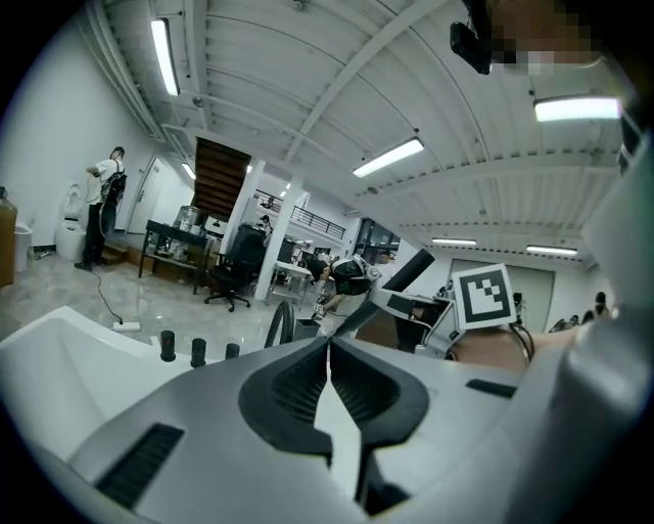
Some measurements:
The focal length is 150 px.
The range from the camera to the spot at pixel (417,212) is 3.4m.
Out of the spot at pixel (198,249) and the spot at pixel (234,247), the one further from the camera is the spot at pixel (234,247).
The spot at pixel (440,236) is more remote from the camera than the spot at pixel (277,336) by 2.0m.
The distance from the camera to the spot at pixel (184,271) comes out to 2.2m.
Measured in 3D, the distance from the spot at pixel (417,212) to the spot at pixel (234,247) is 4.2m.
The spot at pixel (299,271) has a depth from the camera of 3.0m.
